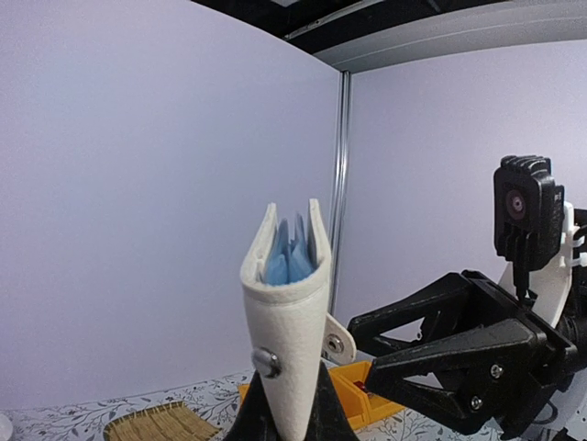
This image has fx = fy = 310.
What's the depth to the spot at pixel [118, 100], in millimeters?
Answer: Roughly 544mm from the viewpoint.
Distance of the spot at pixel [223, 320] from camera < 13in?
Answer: No.
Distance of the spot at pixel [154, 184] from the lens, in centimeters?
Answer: It's 62cm away.
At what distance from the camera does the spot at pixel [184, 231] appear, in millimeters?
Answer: Maybe 674mm.
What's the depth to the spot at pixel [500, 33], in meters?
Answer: 1.57m from the camera.
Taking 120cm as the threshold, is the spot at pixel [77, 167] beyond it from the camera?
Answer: No.
